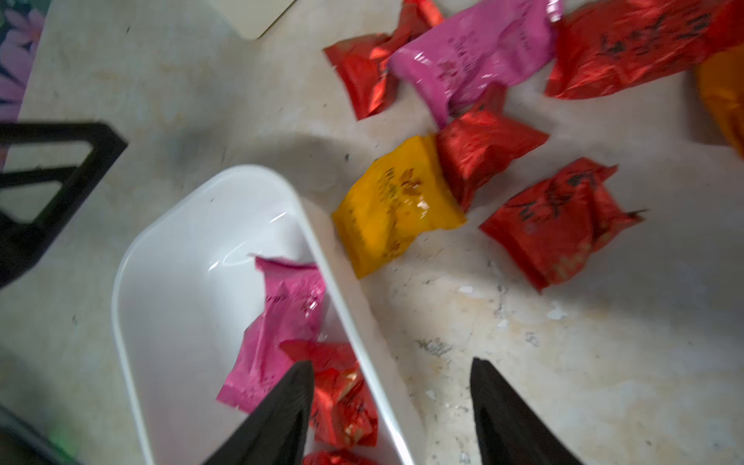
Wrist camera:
Question: how far should the hand go to the side and up or down to be in front of the yellow tea bag at (390, 210)
Answer: right by 0.7 cm, then up by 2.6 cm

Question: The storage box at (169, 281) on the left side of the tool? Write 1 for yes and 0 for no.
Answer: 1

Question: Along the line the hand is pointing, how far ahead of the fingertips does the pink tea bag at (281, 318) lie?
Answer: 7.1 cm

